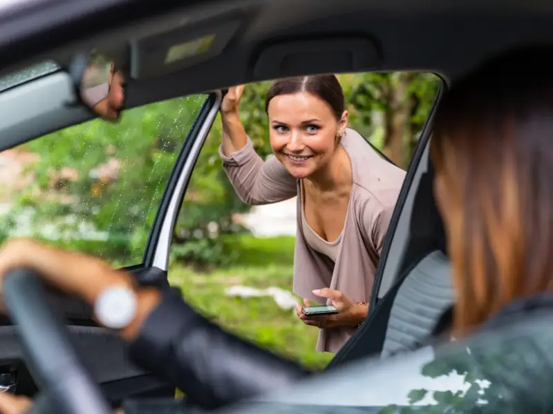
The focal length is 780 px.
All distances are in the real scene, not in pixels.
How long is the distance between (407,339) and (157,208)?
1.78m

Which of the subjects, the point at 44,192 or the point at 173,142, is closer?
the point at 44,192

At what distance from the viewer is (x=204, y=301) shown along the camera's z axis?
562 centimetres

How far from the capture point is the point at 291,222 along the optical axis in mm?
5043

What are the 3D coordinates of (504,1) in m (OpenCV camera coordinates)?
(0.44, -0.39, 1.49)

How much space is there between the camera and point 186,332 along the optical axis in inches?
48.1

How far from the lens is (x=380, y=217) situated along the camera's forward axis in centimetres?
266

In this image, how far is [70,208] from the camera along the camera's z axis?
7.88 ft

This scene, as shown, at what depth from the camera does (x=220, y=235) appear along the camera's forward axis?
8969 mm

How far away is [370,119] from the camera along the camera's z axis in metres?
5.03

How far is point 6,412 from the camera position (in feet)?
5.21

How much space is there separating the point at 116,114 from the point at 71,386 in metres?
0.76

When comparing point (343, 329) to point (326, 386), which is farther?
point (343, 329)

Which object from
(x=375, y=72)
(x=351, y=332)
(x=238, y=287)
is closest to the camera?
(x=375, y=72)

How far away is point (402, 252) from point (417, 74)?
1.79 ft

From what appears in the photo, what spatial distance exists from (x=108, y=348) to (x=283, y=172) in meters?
1.13

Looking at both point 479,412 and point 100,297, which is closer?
point 479,412

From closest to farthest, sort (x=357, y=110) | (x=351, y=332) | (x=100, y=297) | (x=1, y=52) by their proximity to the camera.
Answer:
(x=1, y=52) < (x=100, y=297) < (x=351, y=332) < (x=357, y=110)

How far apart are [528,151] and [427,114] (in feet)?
4.20

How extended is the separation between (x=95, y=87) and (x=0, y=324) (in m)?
0.87

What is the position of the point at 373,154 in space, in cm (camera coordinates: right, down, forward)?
(37, -20, 297)

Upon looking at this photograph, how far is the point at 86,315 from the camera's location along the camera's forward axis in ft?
6.07

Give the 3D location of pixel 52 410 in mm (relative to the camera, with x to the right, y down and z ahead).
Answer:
(-353, 321, 1226)
